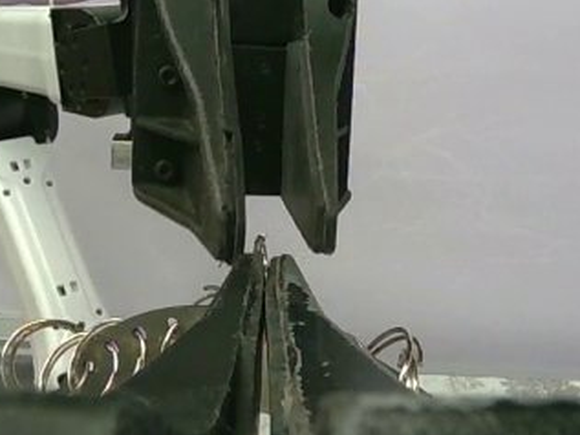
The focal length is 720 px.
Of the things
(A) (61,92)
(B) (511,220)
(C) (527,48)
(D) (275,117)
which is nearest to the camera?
(D) (275,117)

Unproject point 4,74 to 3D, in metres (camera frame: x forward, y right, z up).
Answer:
(0.465, -0.190, 0.095)

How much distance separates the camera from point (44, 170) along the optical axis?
0.548m

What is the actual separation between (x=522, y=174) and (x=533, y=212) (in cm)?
5.0

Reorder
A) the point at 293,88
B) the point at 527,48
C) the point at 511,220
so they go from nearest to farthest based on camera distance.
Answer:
the point at 293,88
the point at 527,48
the point at 511,220

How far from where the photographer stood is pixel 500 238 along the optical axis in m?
0.838

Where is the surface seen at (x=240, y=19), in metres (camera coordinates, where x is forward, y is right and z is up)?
(0.227, -0.016, 0.064)

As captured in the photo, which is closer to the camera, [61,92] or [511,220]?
[61,92]

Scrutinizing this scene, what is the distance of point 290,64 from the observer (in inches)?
8.38

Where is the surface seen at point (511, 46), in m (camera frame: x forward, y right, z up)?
(0.749, 0.232, 0.180)

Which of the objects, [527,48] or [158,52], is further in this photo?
[527,48]

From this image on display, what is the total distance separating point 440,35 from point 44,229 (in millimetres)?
447

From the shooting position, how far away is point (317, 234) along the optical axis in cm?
17.1

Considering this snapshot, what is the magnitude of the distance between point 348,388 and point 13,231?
1.591 feet

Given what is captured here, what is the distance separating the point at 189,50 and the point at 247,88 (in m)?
0.044

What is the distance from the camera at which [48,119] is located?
0.561m

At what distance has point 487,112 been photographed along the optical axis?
77.7cm

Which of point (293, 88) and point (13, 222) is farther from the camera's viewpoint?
point (13, 222)

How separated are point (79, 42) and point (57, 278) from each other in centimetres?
22.2

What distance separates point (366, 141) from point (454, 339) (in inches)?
10.98

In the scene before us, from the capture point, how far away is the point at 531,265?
0.853 m

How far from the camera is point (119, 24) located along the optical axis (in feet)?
1.089

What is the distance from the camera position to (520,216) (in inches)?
32.58
